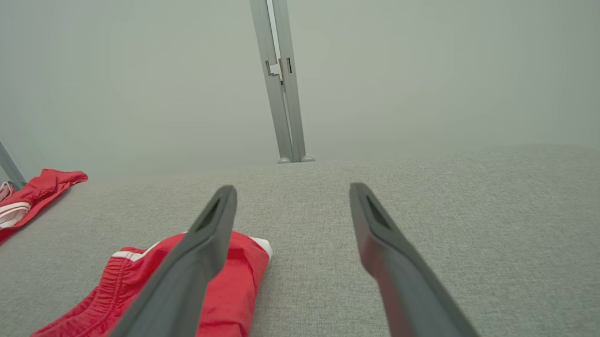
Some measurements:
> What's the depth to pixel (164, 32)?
Roughly 67.4 cm.
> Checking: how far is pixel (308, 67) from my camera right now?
I'd say 68.7 cm.
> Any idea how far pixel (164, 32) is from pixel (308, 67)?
The distance is about 36.8 cm.
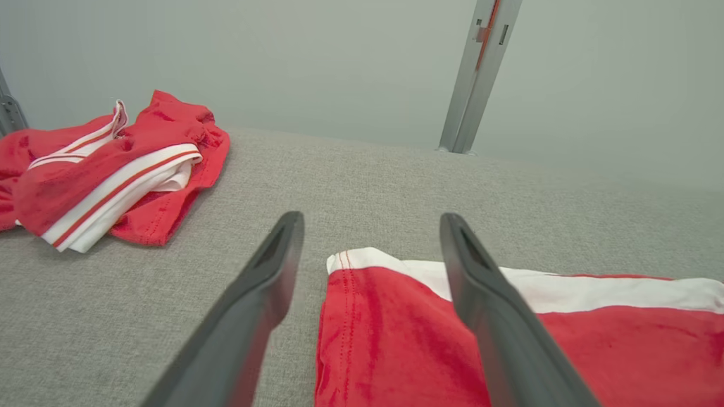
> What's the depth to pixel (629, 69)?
Roughly 66.3 cm.
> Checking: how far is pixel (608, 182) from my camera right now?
I'd say 43.9 cm.
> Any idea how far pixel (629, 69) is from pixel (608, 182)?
The distance is about 38.7 cm.
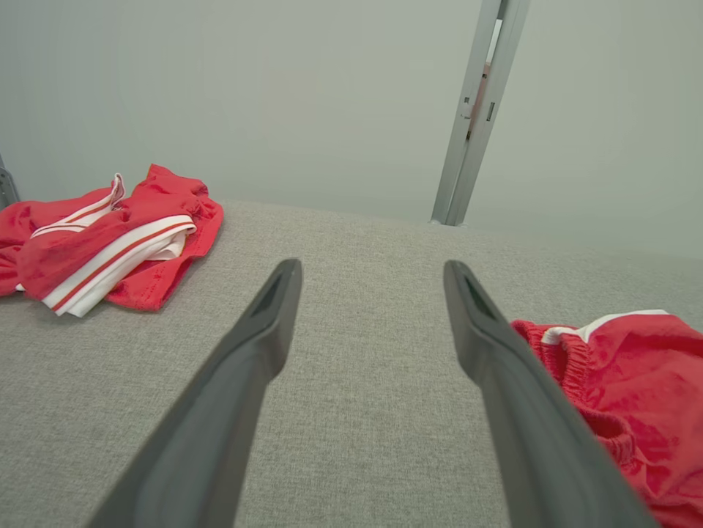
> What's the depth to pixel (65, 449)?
Roughly 19.6 cm.
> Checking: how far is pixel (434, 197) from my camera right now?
I'd say 77.3 cm.
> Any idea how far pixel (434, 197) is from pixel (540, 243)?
The distance is about 33.2 cm.
